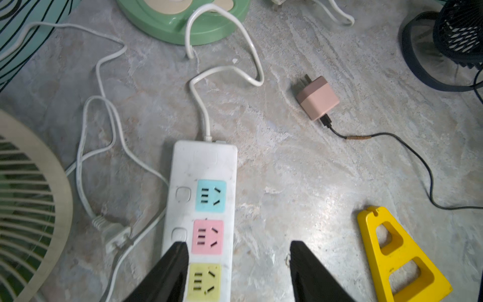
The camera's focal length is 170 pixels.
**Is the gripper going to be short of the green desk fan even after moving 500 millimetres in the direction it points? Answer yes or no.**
No

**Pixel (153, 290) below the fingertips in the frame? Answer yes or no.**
Yes.

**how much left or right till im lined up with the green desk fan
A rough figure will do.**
About 109 millimetres to the left, I think.

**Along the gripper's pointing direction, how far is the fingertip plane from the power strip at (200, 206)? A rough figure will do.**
84 millimetres forward.

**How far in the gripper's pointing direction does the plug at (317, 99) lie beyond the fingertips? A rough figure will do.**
Approx. 182 millimetres.

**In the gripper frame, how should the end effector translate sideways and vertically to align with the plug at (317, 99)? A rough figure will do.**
To line the gripper up with the plug at (317, 99) in its own frame, it should move 111 millimetres to the right and 45 millimetres up.

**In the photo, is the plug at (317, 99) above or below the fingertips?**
The plug at (317, 99) appears above the fingertips in the photo.

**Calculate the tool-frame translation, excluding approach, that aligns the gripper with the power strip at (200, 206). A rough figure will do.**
Move 44 millimetres to the left and 50 millimetres down.

